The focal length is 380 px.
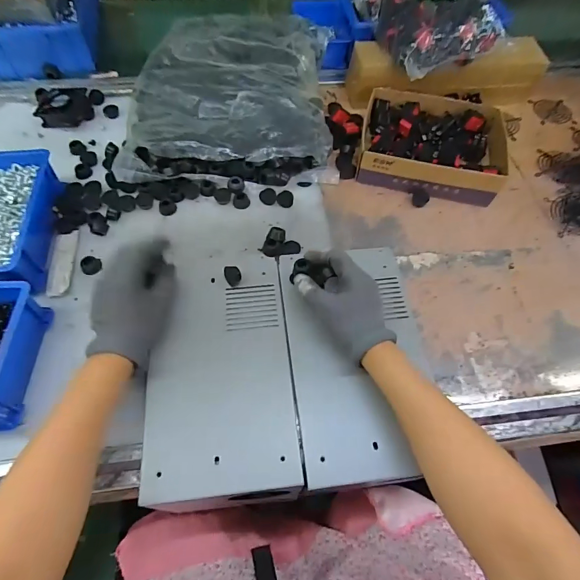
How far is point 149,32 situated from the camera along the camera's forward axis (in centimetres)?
81.1

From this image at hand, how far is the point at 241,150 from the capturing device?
0.570m

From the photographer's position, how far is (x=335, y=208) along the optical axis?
0.556 meters

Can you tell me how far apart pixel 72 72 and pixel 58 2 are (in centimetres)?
10.3

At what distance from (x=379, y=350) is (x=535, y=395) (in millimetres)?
206

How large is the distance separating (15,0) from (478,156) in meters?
0.768

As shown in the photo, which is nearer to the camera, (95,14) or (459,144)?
(459,144)

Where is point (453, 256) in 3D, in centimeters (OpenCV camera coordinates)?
(22.5, -4.6, 52.6)

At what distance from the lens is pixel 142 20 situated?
31.27 inches

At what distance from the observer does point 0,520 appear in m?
0.266

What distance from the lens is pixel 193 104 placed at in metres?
0.588

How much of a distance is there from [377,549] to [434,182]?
489 millimetres

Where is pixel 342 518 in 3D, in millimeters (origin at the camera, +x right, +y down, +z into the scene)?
(71, 310, 517)

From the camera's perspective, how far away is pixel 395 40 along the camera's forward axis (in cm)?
59.0

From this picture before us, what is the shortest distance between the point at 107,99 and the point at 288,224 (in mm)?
406

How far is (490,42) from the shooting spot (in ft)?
1.900

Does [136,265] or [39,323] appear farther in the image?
[39,323]

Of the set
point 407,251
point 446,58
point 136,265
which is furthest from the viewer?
point 446,58

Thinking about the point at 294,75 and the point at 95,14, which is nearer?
the point at 294,75

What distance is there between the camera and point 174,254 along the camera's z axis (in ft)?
1.676

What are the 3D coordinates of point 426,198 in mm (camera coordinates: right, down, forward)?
(200, -135, 562)

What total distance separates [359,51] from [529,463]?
0.740 meters

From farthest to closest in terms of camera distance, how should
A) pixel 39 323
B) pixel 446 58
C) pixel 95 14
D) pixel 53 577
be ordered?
pixel 95 14
pixel 446 58
pixel 39 323
pixel 53 577
